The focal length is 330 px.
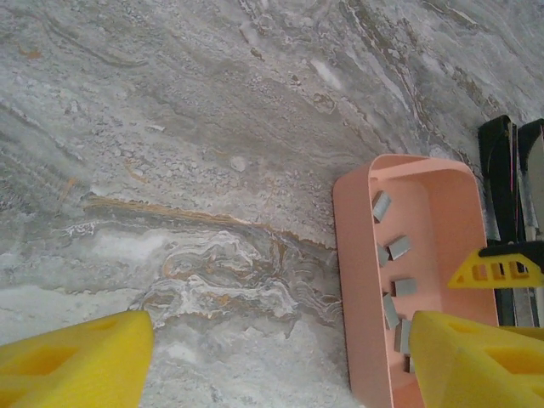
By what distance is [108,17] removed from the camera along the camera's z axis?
0.607ft

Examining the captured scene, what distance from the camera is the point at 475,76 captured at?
0.40 meters

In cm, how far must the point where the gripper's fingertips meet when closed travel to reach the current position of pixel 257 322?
12.0

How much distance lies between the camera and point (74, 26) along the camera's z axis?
6.91 inches

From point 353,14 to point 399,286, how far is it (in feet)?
0.79

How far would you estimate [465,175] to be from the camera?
278 mm

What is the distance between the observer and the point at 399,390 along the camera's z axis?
255 millimetres

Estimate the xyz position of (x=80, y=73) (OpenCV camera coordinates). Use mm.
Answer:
(-103, -69, 174)

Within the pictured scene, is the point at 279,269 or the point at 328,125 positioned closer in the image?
the point at 279,269

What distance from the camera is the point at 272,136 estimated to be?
231mm

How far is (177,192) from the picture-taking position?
0.19 meters

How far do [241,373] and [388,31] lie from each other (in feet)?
1.05

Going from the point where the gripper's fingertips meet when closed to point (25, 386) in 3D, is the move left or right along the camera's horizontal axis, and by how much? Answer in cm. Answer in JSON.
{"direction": "left", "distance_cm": 4.4}

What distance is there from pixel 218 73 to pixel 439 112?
24.5cm

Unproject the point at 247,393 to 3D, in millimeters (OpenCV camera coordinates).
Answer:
(-17, 112, 197)

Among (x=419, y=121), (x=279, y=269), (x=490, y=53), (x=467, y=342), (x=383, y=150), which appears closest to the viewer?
(x=467, y=342)

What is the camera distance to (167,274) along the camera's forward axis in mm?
183

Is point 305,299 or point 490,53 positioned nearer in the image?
point 305,299

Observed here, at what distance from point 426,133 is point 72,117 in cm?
29.9

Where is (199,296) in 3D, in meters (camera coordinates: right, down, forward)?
(-0.044, 0.052, 0.190)

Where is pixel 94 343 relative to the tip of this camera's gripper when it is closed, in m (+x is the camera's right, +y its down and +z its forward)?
(-0.040, -0.005, -0.023)

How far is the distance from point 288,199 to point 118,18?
148 mm

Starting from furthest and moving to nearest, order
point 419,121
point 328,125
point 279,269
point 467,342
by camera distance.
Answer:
point 419,121, point 328,125, point 279,269, point 467,342

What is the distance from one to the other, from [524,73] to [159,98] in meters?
0.52

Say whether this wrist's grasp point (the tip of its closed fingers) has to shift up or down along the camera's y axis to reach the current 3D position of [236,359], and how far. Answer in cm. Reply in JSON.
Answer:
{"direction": "down", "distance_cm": 5.7}

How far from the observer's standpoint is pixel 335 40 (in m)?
0.28

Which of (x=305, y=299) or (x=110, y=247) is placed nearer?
(x=110, y=247)
